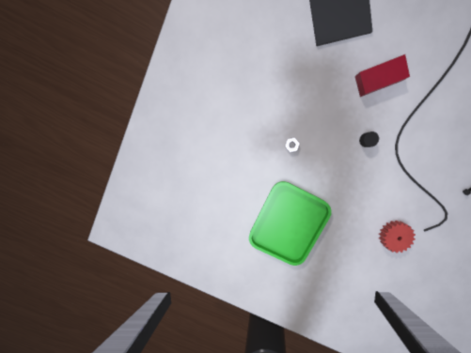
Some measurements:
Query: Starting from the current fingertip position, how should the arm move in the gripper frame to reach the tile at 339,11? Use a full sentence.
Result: My fingers reach the tile at 339,11 once I move 105mm to the right, 260mm up and 307mm forward.
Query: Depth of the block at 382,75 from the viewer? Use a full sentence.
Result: The z-distance from the camera to the block at 382,75 is 345mm.
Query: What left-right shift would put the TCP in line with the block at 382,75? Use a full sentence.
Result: Laterally, the block at 382,75 lies away from the gripper tips by 169mm to the right.
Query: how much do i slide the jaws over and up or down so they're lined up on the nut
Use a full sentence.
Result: The sideways and vertical offset from the gripper's axis to the nut is 45mm to the right and 76mm up.
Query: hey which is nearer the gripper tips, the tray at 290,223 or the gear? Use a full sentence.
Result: Comparing distances from the fingertips to the tray and to the gear, the shorter one belongs to the tray.
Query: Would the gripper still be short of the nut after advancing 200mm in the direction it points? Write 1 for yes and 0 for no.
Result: 1
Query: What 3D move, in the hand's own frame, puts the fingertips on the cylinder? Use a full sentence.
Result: Reaching the cylinder means the fingers travel 158mm to the right, 80mm up and 288mm forward.
